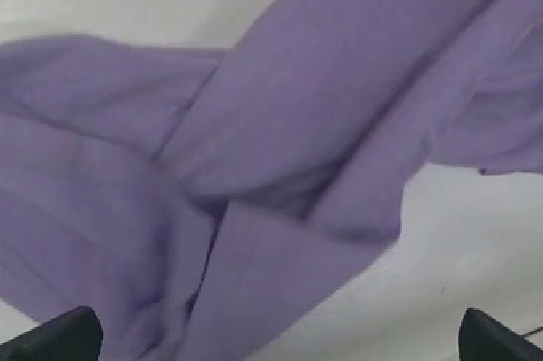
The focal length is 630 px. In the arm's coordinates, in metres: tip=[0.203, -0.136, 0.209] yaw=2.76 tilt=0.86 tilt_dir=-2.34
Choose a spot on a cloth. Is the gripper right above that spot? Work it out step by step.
Cloth: at (195, 194)
Where the gripper would land: (148, 242)
Error right in the image ≈ 0.028 m
Error up in the image ≈ 0.023 m
Image right, in the arm's axes = (cos(yaw), sin(yaw)) = (cos(2.76), sin(2.76)) = (-0.928, 0.372)
Image up, in the arm's axes = (-sin(yaw), cos(yaw)) = (-0.372, -0.928)
Move = error right × image right + error up × image up = 0.028 × (-0.928, 0.372) + 0.023 × (-0.372, -0.928) = (-0.035, -0.011) m
Target = tip + move = (0.203, -0.136) + (-0.035, -0.011) = (0.168, -0.147) m
Length of the move = √((-0.035)² + (-0.011)²) = 0.037 m
Lined up (within 0.02 m)? 0.037 ≥ 0.02, so no
